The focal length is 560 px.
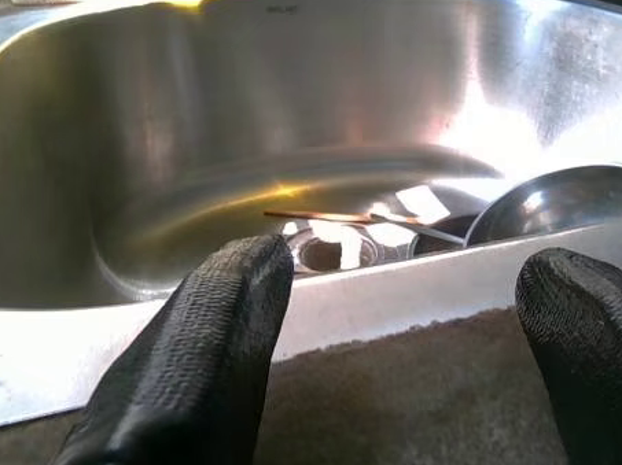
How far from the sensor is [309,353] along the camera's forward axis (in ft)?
0.358

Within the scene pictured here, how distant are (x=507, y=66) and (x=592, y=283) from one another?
490 millimetres

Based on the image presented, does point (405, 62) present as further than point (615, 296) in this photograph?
Yes

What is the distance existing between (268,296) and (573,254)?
0.052m

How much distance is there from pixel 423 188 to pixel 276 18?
227 millimetres

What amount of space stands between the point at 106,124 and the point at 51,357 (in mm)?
402

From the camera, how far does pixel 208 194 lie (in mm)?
565

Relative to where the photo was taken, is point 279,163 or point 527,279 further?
point 279,163

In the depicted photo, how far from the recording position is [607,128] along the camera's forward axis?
42.9 cm

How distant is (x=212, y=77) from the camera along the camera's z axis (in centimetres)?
54.5

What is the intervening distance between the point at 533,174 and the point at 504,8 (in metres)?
0.160

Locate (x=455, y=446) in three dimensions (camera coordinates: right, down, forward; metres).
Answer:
(0.023, 0.034, 0.089)

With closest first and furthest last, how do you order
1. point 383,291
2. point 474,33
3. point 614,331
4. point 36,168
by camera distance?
point 614,331 → point 383,291 → point 36,168 → point 474,33

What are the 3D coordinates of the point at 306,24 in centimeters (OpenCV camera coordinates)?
(-0.4, -20.6, 55.0)

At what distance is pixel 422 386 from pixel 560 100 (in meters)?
0.452

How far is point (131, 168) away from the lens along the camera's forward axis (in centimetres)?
50.9

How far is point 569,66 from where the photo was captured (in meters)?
0.461

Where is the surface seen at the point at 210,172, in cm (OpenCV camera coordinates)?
(-9.9, -6.1, 57.0)

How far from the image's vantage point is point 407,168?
60.4cm

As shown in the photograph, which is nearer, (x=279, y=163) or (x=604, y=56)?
(x=604, y=56)

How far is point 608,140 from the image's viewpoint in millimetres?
430

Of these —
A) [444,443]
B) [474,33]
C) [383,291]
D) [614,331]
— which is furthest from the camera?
[474,33]

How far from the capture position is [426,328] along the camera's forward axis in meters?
0.113
